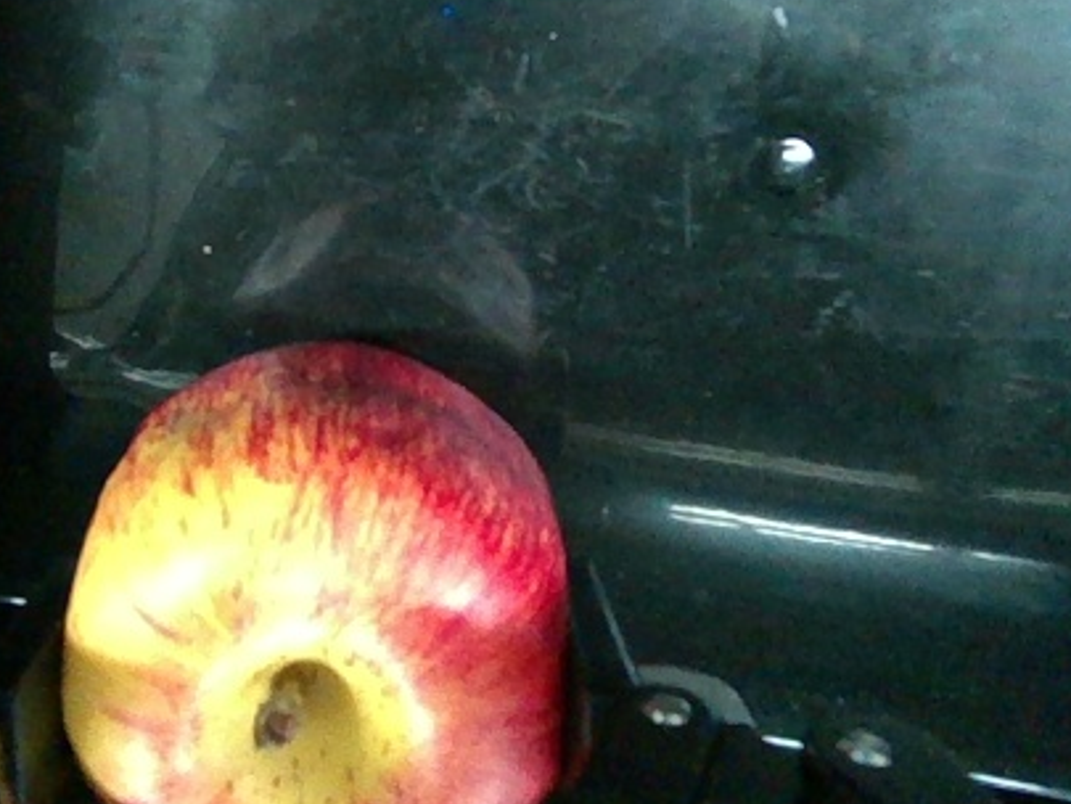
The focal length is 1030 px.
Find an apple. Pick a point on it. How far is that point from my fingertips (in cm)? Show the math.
Where the fingertips would meet: pixel (325, 652), depth ≈ 16.4 cm
Apple: pixel (318, 617), depth ≈ 12.0 cm
Forward = object depth - fingertip depth = 12.0 - 16.4 = -4.4 cm
Right of the fingertips ≈ 0.2 cm
Down from the fingertips ≈ -2.1 cm
Distance = √(forward² + right² + down²) = √((-4.4)² + 0.2² + (-2.1)²) = 4.9 cm
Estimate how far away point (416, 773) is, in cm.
12.5
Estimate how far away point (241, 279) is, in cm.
17.5
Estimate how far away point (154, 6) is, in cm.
16.2
